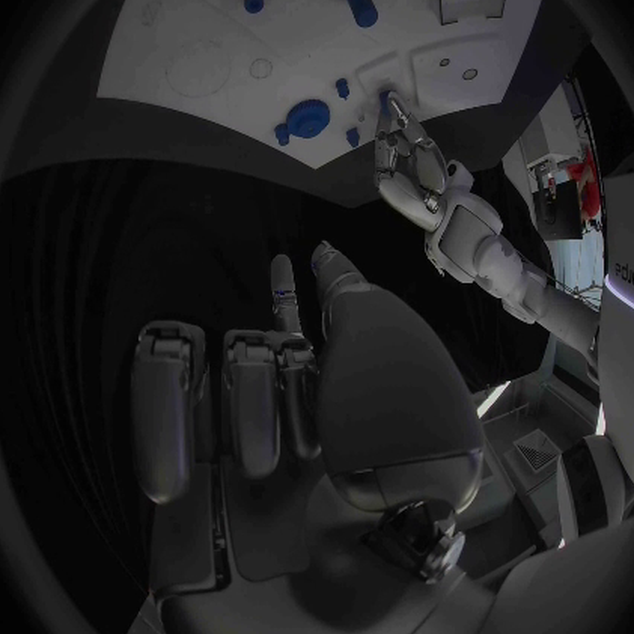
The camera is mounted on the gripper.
Query: Depth estimate for the surface at (x=402, y=250), please. (in cm) No need to be exact. Don't use digits.
Result: one hundred centimetres
Query: From the surface at (x=279, y=216), how far is the surface at (x=455, y=335) (cm)? No need to be exact. Don't use digits.
Result: one hundred nine centimetres
Query: What's the z-distance of the surface at (x=188, y=205) from the camera (cm)? No need to be exact. Don't use digits.
Result: sixty-seven centimetres
Query: In this image, which is closer: the surface at (x=455, y=335) or the surface at (x=225, y=297)?
Result: the surface at (x=225, y=297)
Query: Please tell me the depth of the surface at (x=470, y=318) as seen from the camera. (in cm) No need to be exact. Don't use digits.
Result: ninety-eight centimetres
Query: What's the range from the camera to the surface at (x=384, y=270) (cm)? No need to be exact. Don't use digits.
Result: one hundred three centimetres
Query: What is the distance between the camera and the surface at (x=279, y=216) (cm)? No need to be exact. Don't use digits.
Result: eighty-seven centimetres
Query: What's the length of the vector from the surface at (x=225, y=297) to the surface at (x=188, y=205) (cm)? No need to be exact. Don't use digits.
Result: thirty-four centimetres
